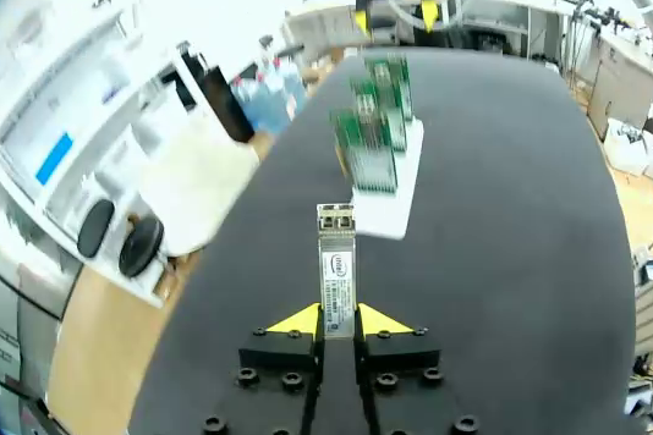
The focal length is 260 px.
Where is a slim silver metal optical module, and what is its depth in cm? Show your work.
Position in the image: (335, 216)
Opposite edges: (320, 271), (355, 270)
Span in the image = √((355 - 320)² + (271 - 270)²) = 35 px
Physical span ≈ 1.4 cm
Distance = focal length × physical span / span in the image = 260 × 1.4 / 35 = 10.4 cm
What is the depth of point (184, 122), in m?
1.272
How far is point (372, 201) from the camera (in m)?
0.362
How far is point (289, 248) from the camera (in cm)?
35.5
